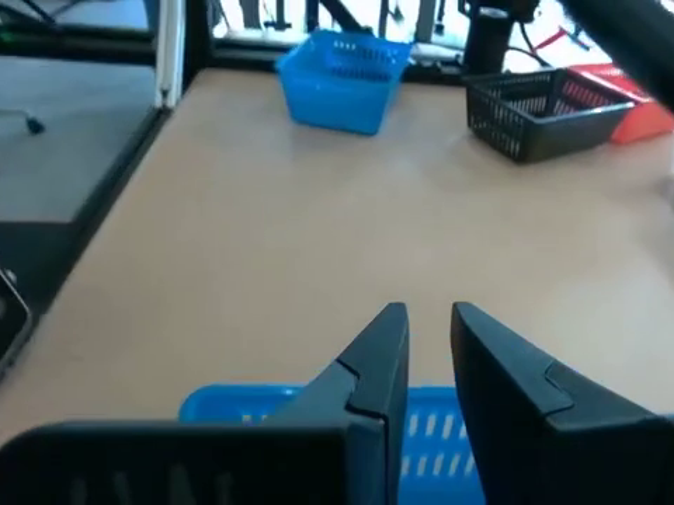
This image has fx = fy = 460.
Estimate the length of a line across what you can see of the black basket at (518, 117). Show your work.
Physical span ≈ 17.6 cm
Edges: (468, 123), (634, 106)
Apparent span = √((634 - 468)² + (123 - 106)²) = 167 px
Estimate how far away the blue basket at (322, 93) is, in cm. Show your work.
Physical span ≈ 11.3 cm
Edges: (277, 70), (395, 89)
Apparent span = √((395 - 277)² + (89 - 70)²) = 120 px
Distance from the camera = focal length · physical span / apparent span = 460 · 11.3 / 120 = 43.3 cm
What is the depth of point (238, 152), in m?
0.41
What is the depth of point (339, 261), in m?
0.32
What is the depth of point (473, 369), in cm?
8.8
